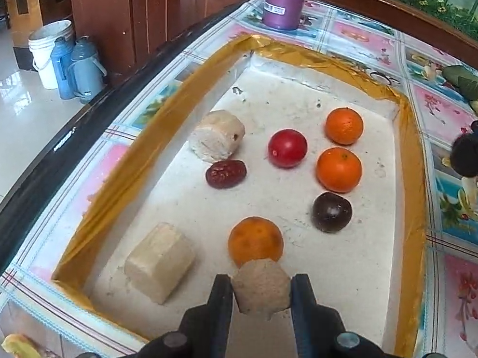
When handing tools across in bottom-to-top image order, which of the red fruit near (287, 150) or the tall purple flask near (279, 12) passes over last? The tall purple flask.
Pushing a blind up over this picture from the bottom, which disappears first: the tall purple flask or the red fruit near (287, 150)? The red fruit.
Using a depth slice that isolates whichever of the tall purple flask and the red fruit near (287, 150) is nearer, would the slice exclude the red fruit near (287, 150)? No.
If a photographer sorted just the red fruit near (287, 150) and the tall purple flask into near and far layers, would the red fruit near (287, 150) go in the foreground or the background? The foreground.
